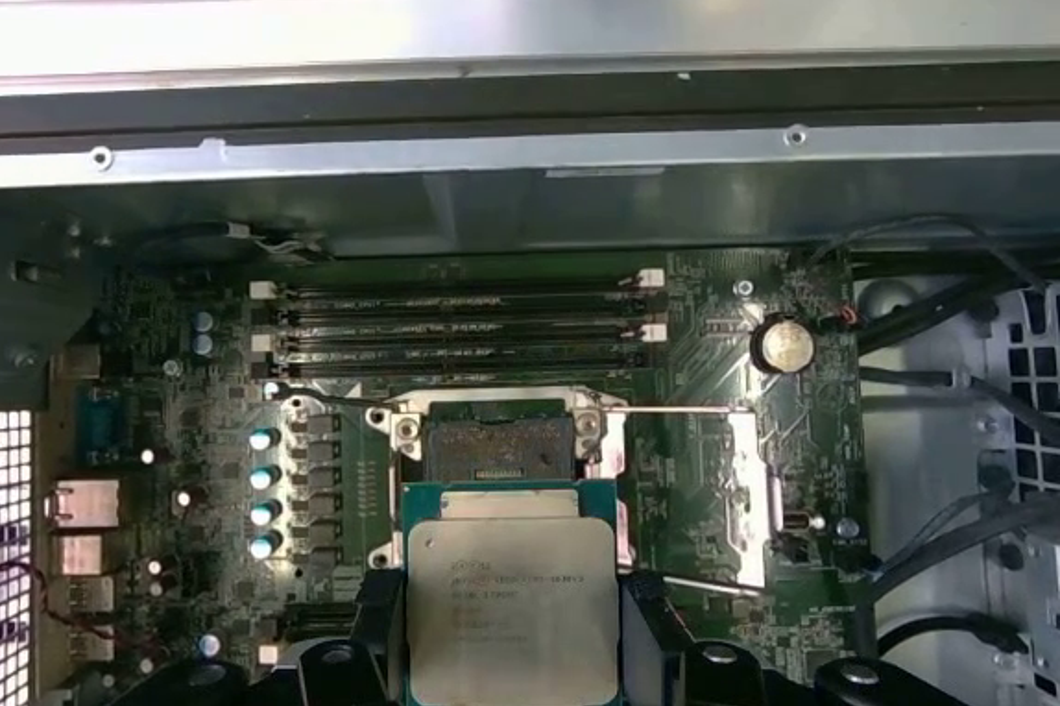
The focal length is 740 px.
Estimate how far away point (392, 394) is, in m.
0.289
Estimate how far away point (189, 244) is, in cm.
26.1
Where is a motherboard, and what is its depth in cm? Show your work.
Pixel: (270, 413)
Opposite edges: (70, 469), (862, 465)
Size in pixels = sqrt((862 - 70)^2 + (469 - 465)^2) = 792 px
Real size ≈ 30.4 cm
Depth = focal length * real size / size in pixels = 740 * 30.4 / 792 = 28.4 cm
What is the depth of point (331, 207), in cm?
22.7
